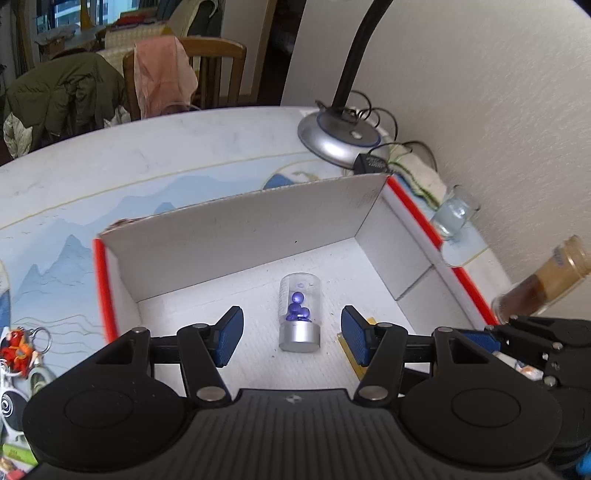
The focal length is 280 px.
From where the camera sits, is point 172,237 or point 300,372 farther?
point 300,372

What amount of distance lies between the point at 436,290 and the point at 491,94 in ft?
1.440

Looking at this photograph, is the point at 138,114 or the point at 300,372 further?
the point at 138,114

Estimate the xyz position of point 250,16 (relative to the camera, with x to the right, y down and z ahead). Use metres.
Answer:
(-0.289, -1.587, 1.408)

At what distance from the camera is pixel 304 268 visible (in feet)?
1.039

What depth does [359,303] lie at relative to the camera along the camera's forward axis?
305mm

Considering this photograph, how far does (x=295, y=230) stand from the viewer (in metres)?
0.284

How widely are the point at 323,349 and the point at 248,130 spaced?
0.386 m

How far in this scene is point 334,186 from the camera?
257mm

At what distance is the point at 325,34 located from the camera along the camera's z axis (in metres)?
0.705

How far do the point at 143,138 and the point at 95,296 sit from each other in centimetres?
28.9

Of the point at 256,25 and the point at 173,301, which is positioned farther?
the point at 256,25

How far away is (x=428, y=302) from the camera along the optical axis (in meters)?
0.267

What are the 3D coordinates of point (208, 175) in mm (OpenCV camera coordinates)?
(-121, -101, 376)

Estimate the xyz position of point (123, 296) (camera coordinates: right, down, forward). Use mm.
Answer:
(-137, 41, 192)

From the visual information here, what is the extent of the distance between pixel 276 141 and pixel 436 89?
38.8 cm

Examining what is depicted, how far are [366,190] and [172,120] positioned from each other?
384 mm

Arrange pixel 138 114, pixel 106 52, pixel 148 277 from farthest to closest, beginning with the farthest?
1. pixel 106 52
2. pixel 138 114
3. pixel 148 277

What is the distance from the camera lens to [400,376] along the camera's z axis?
0.218 feet

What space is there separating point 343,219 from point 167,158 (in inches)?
11.03

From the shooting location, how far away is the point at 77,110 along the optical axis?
2.449ft

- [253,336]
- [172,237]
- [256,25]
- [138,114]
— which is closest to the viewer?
[172,237]

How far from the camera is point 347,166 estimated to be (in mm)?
450
